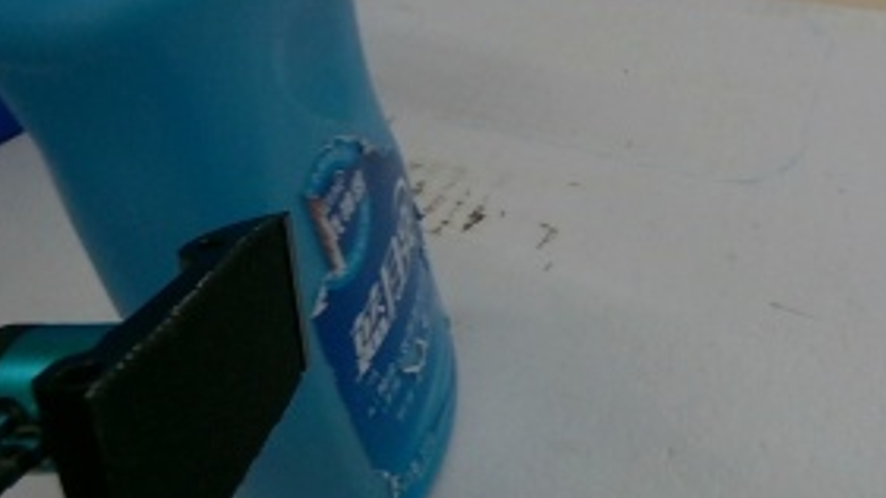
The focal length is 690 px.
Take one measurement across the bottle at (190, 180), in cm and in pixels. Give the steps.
Actual size ≈ 6.1 cm
Edges: (85, 247), (363, 72)
Size in the image = √((363 − 85)² + (247 − 72)²) = 328 px
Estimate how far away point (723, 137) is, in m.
0.327
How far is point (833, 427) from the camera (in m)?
0.206
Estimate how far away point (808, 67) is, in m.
0.374
